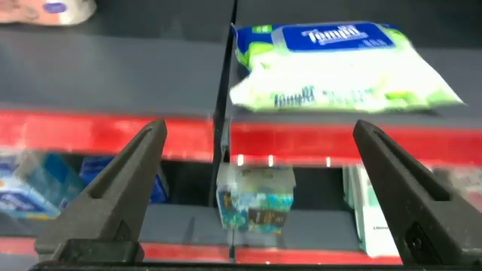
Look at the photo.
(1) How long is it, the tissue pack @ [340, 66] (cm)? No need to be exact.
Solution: 17 centimetres.
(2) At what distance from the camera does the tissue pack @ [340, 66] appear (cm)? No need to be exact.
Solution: 22 centimetres.
